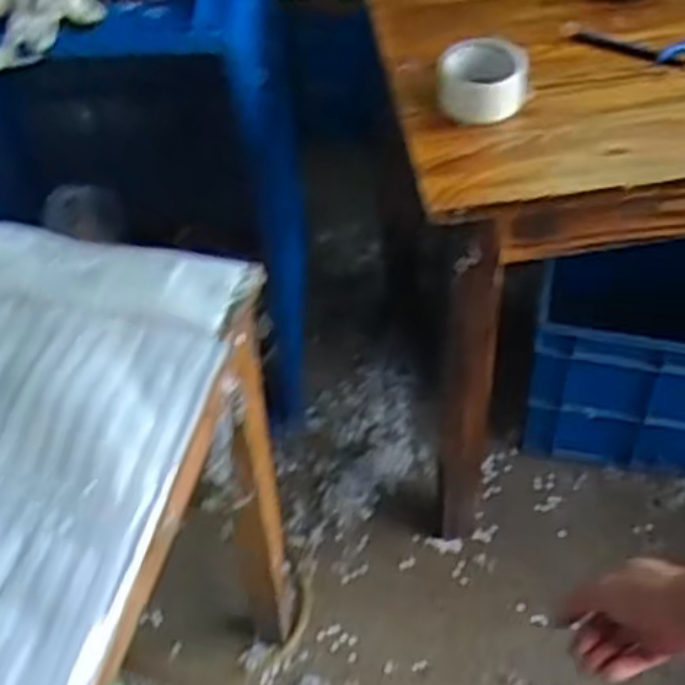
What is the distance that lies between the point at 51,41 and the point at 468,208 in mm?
492

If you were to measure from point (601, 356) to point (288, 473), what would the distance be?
0.556 m

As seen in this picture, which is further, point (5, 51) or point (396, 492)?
point (396, 492)

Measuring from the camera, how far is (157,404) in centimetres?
76.6

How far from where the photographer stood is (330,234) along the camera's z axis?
80.01 inches

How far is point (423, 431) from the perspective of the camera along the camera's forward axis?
1.650 m

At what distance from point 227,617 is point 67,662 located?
2.759 feet

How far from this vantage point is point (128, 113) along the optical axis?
5.945 ft

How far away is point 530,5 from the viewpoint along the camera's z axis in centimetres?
119.9

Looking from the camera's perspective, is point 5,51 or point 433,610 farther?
point 433,610

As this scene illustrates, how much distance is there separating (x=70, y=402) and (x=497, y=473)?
102.4 cm

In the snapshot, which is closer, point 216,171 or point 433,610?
point 433,610

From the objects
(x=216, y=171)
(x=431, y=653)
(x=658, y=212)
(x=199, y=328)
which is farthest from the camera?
(x=216, y=171)

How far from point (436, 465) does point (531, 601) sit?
0.284 metres

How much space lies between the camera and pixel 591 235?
1057 mm

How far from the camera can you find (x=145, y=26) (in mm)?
1143

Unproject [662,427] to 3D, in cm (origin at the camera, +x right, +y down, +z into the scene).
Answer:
(51.7, 13.7, 151.9)

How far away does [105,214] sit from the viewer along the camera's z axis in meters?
1.597

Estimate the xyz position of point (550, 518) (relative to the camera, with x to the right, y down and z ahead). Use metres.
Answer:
(0.350, 0.296, 1.579)

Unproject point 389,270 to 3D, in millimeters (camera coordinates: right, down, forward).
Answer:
(102, -152, 2051)

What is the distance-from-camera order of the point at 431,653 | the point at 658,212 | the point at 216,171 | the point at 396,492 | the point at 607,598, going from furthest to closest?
the point at 216,171
the point at 396,492
the point at 431,653
the point at 658,212
the point at 607,598

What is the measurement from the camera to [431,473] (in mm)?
1619

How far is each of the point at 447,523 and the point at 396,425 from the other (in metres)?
0.213
